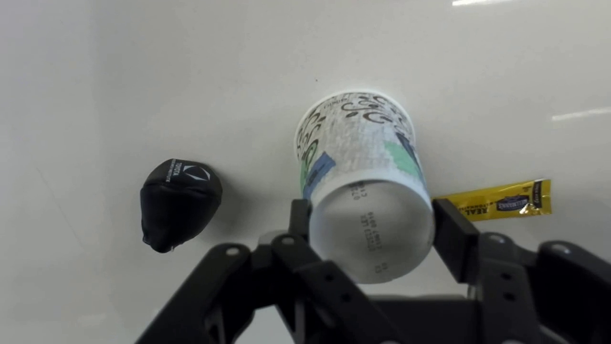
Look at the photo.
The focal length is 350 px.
How far should the jaws open to grab the black pouch?
1) 9.3 cm
2) 5.1 cm
3) 2.8 cm
4) 1.6 cm
2
Between the black pouch and the yellow mayonnaise packet, which is nearer the lens?
1) the black pouch
2) the yellow mayonnaise packet
1
what is distance between the yellow mayonnaise packet @ [499, 200] and the black pouch @ [181, 203]
1) 23.5 cm
2) 15.8 cm
1
